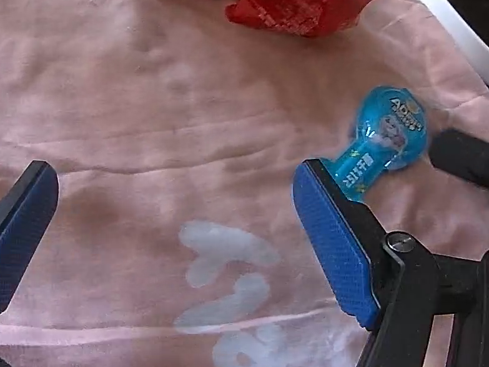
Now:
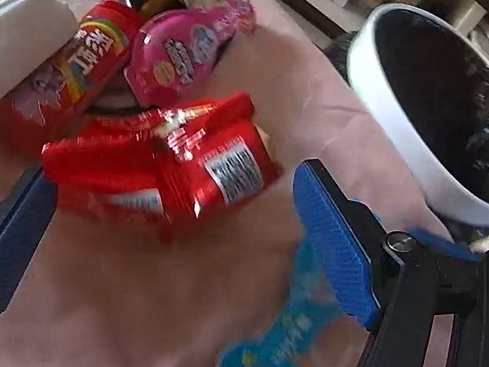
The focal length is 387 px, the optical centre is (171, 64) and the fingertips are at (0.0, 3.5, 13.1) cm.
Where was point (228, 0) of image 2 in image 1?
out of view
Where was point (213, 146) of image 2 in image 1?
out of view
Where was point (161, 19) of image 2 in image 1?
out of view
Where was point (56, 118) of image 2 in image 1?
out of view
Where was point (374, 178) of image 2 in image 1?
[435, 43]
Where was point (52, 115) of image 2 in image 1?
out of view
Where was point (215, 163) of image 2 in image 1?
out of view
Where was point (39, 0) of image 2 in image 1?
out of view
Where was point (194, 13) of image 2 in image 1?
out of view
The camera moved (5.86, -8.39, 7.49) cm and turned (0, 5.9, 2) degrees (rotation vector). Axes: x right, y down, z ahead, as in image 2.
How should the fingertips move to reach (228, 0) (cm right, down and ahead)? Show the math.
Same point in image 1: out of view, so can't triangulate
Depth ≈ 22.3 cm
Right of the camera = (x - centre x) × depth / focal length = (228 - 171) × 22.3 / 387 = 3.3 cm
Down from the camera = (y - centre y) × depth / focal length = (0 - 64) × 22.3 / 387 = -3.7 cm
Offset = (right, down, depth) - fingertips = (3.3, -3.7, 22.3) - (0.0, 3.5, 13.1) = (3.3, -7.2, 9.2) cm
Between the fingers? no
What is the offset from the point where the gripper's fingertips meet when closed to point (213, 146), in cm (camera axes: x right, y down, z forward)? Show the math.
Same point in image 1: out of view, so can't triangulate
Depth ≈ 12.4 cm
Right of the camera = (x - centre x) × depth / focal length = (213 - 171) × 12.4 / 387 = 1.3 cm
Down from the camera = (y - centre y) × depth / focal length = (146 - 64) × 12.4 / 387 = 2.6 cm
Offset = (right, down, depth) - fingertips = (1.3, 2.6, 12.4) - (0.0, 3.5, 13.1) = (1.3, -0.9, -0.7) cm
Between the fingers? yes
